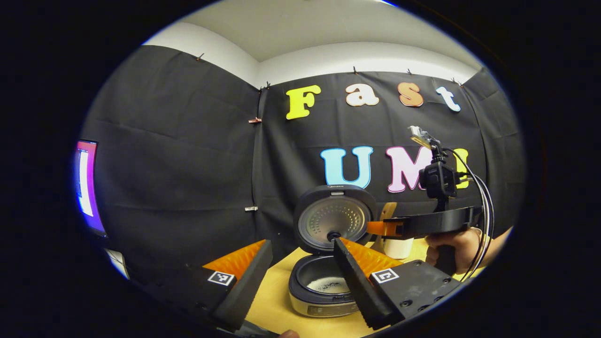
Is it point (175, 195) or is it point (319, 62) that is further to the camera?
point (319, 62)

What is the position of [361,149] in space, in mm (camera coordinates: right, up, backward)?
(384, 139, -878)

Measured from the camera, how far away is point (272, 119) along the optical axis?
3.672ft

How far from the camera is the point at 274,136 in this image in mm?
1088

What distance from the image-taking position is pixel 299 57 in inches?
49.58

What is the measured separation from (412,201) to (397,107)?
28.01 inches

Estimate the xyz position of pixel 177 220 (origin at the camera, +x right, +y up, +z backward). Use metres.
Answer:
(-0.620, -0.292, -0.527)

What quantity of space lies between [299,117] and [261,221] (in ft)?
3.042

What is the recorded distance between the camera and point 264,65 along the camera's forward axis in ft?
4.855

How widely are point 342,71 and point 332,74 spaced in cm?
13.8

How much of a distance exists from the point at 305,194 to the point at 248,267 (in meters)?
0.310

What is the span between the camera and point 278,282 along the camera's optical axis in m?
0.401

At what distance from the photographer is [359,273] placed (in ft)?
0.241

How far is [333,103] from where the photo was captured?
0.962m

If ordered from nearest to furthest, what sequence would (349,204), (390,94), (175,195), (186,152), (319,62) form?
1. (349,204)
2. (175,195)
3. (186,152)
4. (390,94)
5. (319,62)

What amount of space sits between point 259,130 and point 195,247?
3.438 ft

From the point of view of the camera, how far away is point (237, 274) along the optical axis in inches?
2.95

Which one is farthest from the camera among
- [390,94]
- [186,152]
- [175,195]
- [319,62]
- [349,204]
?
[319,62]

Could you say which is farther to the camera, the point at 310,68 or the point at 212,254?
the point at 310,68

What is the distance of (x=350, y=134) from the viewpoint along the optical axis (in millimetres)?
909

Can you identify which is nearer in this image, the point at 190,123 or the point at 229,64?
the point at 190,123

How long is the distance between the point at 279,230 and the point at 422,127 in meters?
1.306

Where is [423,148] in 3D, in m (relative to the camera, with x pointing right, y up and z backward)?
(0.789, 0.156, -0.711)
